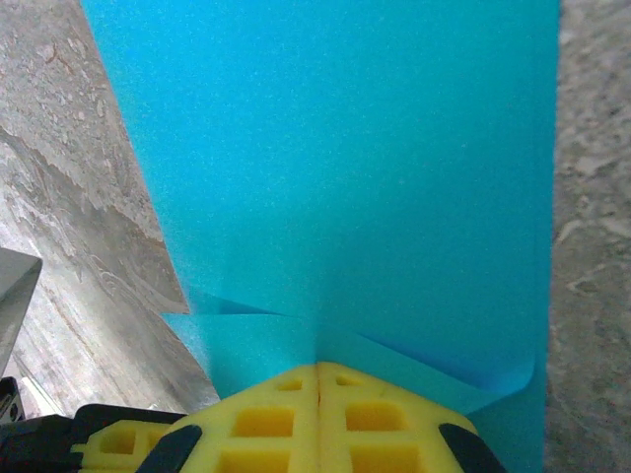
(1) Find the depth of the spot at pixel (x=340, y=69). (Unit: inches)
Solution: Roughly 2.4 inches.
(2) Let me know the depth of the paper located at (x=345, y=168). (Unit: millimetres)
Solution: Roughly 68 millimetres.
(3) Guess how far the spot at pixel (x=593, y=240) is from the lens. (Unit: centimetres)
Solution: Roughly 4.8 centimetres.
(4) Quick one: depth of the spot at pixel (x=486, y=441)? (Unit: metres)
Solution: Roughly 0.069 metres.
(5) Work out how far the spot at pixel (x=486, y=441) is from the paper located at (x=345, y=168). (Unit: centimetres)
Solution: Roughly 5.5 centimetres.
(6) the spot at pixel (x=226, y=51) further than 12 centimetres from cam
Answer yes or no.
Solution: No.
